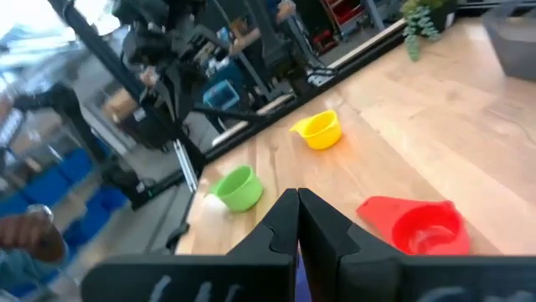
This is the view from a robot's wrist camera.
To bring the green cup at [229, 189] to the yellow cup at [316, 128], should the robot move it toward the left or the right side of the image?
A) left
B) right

B)

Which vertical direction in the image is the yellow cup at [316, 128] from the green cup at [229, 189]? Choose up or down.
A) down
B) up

B)

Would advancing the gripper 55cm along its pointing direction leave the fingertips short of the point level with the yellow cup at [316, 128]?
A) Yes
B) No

B)

